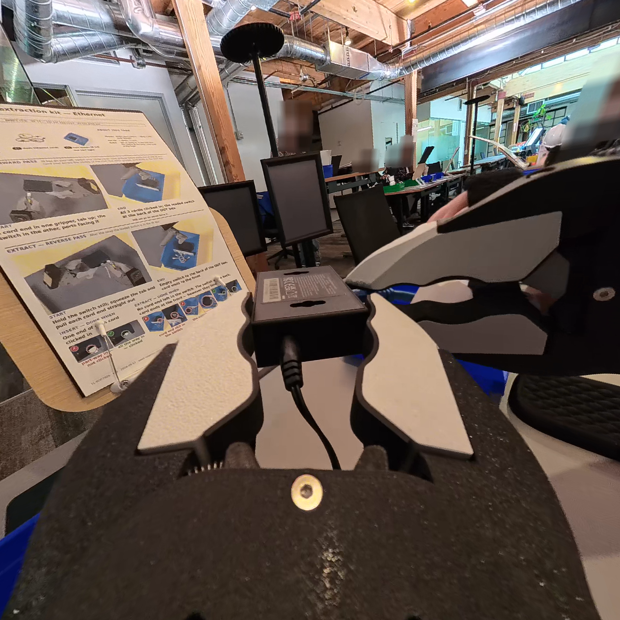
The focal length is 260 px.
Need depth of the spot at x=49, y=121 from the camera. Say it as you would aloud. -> Forty centimetres
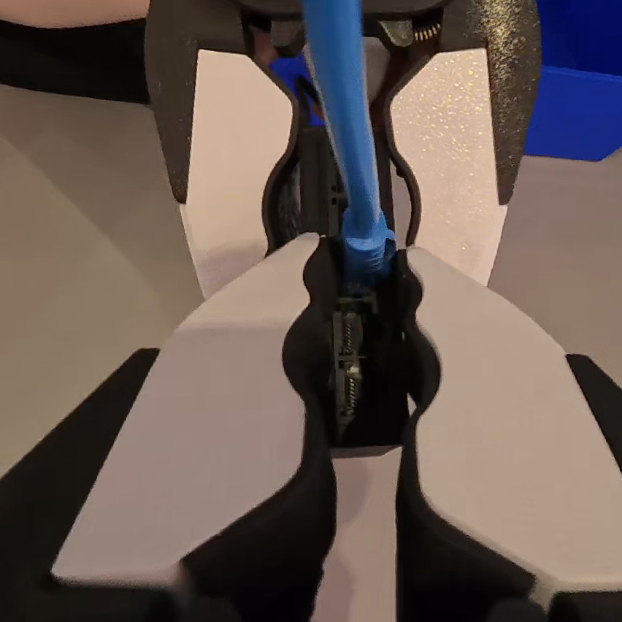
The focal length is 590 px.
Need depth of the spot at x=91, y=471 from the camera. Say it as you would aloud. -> Eight centimetres
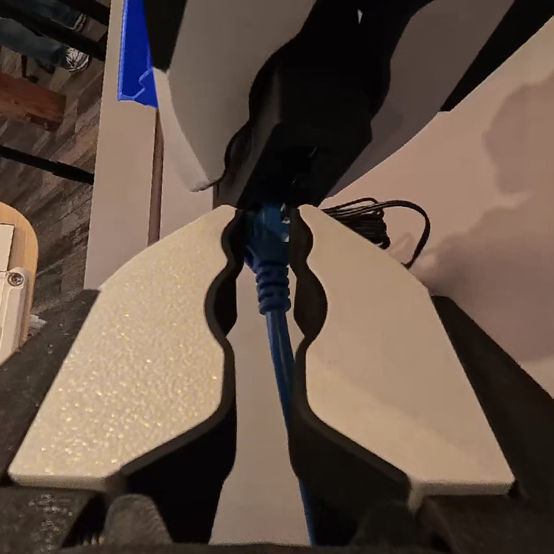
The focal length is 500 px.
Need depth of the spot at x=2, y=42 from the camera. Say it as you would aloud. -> Two hundred ninety-seven centimetres
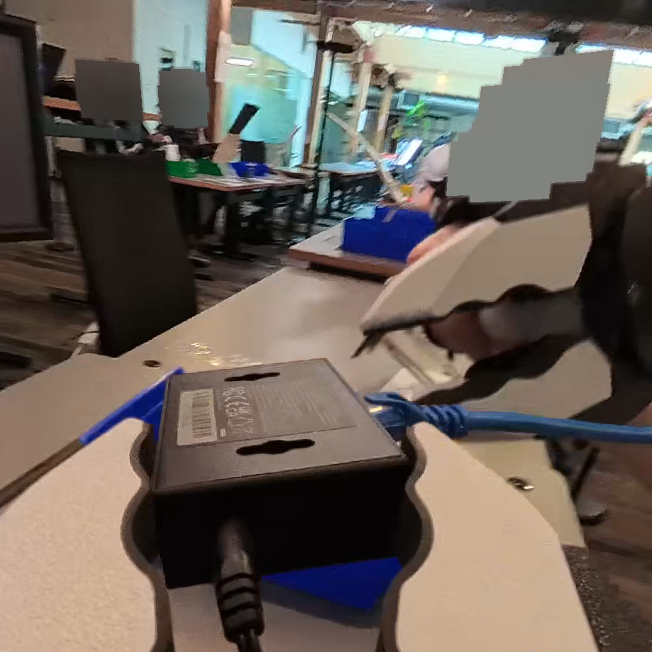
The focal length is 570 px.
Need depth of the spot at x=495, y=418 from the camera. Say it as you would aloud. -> Eighteen centimetres
